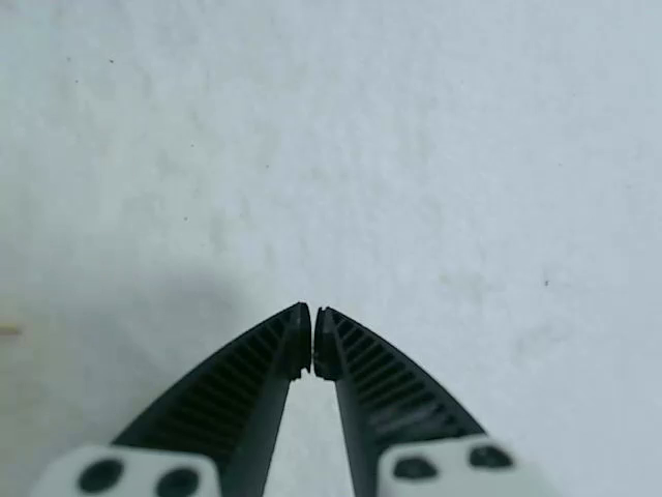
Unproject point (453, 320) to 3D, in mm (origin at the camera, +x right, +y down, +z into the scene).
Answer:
(50, 32, 210)

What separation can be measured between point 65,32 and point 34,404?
121mm

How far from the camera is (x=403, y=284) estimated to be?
0.20m

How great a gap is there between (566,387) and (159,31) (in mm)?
237

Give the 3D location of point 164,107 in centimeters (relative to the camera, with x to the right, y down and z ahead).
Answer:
(-6.3, -5.0, 16.7)

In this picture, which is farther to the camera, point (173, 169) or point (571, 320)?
point (571, 320)

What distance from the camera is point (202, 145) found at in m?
0.17

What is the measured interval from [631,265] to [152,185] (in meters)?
0.24

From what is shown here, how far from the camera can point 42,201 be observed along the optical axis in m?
0.14

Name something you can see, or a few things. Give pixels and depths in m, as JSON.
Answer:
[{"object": "white counter", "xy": [434, 145], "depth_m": 0.215}]

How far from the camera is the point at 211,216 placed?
0.549 feet

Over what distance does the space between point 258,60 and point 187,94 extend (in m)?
0.03

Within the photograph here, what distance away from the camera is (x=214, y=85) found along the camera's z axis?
0.576 ft

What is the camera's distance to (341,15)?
8.06 inches

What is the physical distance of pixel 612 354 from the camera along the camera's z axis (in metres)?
0.24

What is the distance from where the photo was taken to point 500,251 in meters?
0.22
